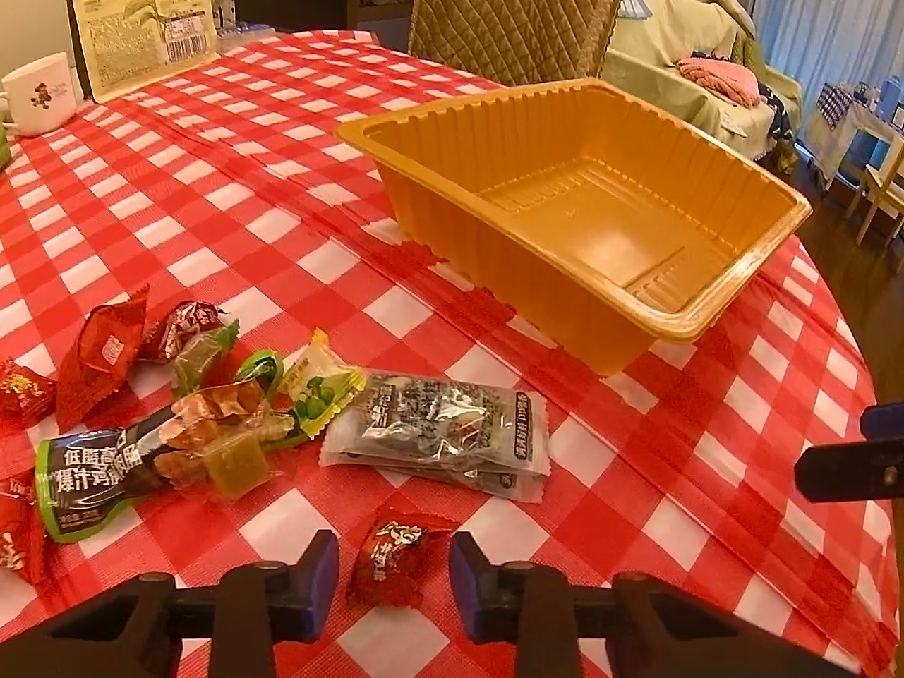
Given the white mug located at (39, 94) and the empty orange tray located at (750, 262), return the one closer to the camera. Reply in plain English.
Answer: I'd say the empty orange tray.
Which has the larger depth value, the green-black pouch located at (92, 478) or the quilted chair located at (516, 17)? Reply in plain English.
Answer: The quilted chair, by depth.
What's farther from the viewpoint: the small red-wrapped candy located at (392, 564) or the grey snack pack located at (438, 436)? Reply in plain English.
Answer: The grey snack pack is further away.
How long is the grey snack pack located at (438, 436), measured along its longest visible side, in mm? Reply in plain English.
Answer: Probably 80 mm.
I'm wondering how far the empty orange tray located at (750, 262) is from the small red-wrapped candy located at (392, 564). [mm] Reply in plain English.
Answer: About 222 mm, straight-line.
